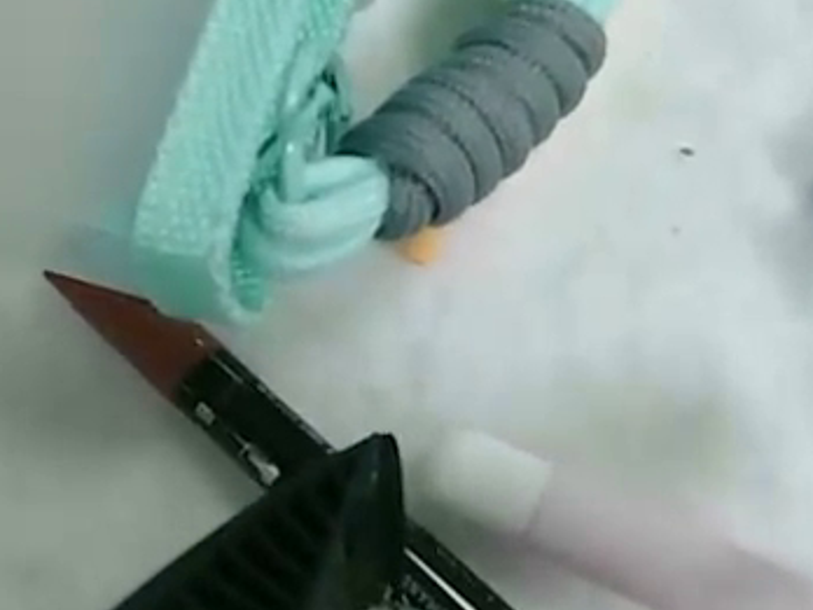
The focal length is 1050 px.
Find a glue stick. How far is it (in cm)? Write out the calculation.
Position in the image: (666, 557)
Opposite edges: (633, 596), (677, 503)
Size in the image = √((677 − 633)² + (596 − 503)²) = 103 px
Real size ≈ 1.4 cm
Distance = focal length × real size / size in the image = 1050 × 1.4 / 103 = 14.3 cm
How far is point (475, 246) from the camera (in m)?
0.15
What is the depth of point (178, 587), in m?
0.10
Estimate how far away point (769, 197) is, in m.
0.15
